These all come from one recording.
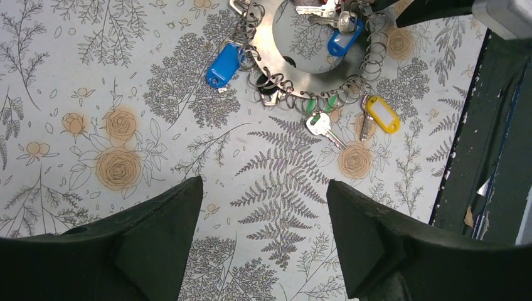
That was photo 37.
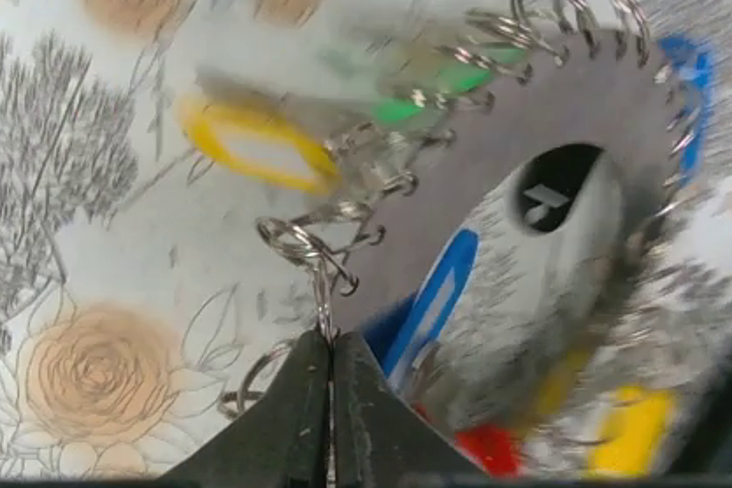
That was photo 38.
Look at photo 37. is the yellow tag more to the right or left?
right
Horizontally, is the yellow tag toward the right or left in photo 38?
left
